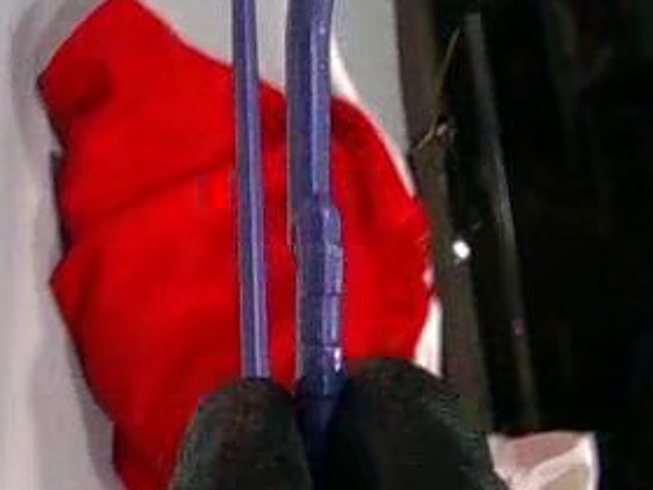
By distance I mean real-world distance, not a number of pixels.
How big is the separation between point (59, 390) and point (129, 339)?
0.024 metres

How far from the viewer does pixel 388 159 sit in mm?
458

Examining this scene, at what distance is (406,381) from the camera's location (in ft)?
0.293

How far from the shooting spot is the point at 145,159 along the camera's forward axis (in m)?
0.274

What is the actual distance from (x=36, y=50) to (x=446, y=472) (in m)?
0.230

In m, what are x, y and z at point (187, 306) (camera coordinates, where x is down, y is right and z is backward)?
(0.018, -0.040, -0.270)

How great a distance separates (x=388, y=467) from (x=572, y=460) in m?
0.335

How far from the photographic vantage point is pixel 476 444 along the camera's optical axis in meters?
0.083

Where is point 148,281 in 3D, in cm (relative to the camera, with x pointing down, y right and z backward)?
(1.0, -5.1, -26.5)

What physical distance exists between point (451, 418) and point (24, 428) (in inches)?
7.07

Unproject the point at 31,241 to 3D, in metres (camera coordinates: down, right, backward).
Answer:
(-0.001, -0.081, -0.253)

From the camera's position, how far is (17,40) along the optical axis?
0.262m

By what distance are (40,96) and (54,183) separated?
2.5cm

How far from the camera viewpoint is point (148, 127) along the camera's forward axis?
27.5 centimetres

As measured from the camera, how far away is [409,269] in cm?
44.1

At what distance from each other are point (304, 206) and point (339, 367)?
16 millimetres

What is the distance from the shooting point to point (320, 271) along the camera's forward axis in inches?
3.66

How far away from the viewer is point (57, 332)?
0.259 m
